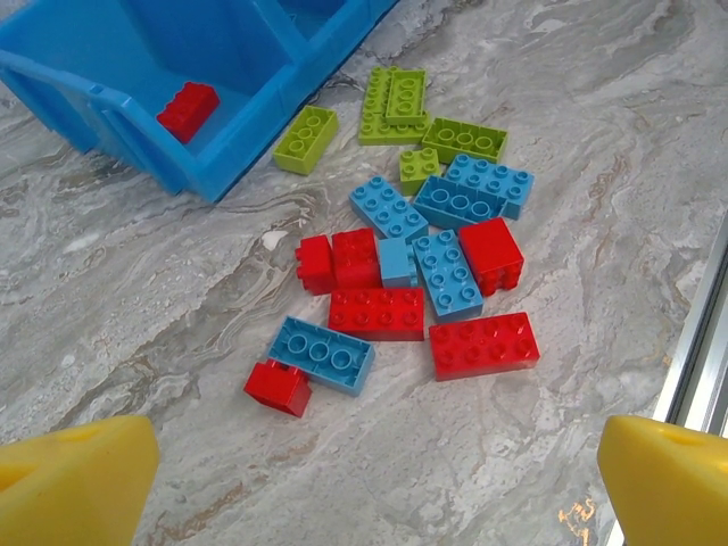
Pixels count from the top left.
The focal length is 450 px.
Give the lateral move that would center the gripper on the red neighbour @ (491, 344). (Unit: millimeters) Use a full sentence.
The lateral move that lines the hand up with the red neighbour @ (491, 344) is 73mm right.

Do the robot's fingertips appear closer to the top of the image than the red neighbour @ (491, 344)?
No.

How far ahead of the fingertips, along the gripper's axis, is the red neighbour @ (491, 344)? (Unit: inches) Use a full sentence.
Moving straight along its axis, the tool tip reaches the level of the red neighbour @ (491, 344) after 6.5in.

